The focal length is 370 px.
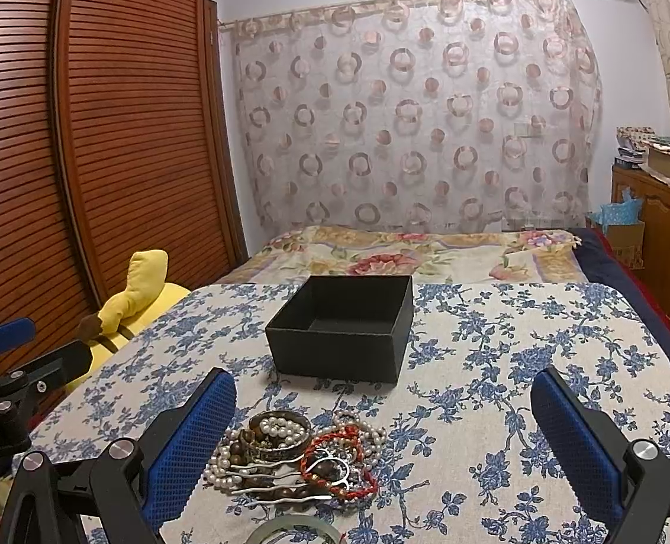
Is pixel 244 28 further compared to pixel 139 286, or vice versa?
pixel 244 28

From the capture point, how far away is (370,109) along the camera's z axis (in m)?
2.050

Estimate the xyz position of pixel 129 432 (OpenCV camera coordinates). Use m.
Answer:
(-0.215, 0.160, 0.304)

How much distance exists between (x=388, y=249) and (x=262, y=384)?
3.850 feet

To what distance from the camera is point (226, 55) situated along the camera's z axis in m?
2.123

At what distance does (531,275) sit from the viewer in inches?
41.95

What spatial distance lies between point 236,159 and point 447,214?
1.455 m

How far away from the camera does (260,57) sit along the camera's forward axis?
6.823ft

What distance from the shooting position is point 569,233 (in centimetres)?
129.4

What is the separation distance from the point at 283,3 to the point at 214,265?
5.959ft

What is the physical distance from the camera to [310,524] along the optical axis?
8.11 inches

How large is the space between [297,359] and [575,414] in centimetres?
30.3

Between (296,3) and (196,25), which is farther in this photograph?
(296,3)

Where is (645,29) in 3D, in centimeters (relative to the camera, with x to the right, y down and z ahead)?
(187.7, -157.0, 125.5)

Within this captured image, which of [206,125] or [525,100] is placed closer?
[206,125]

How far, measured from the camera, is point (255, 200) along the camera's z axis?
2.492 metres

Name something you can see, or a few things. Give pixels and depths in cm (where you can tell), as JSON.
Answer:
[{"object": "floral tablecloth", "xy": [504, 405], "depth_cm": 27.5}, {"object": "open black box", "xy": [344, 328]}]

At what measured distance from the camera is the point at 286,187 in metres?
2.392
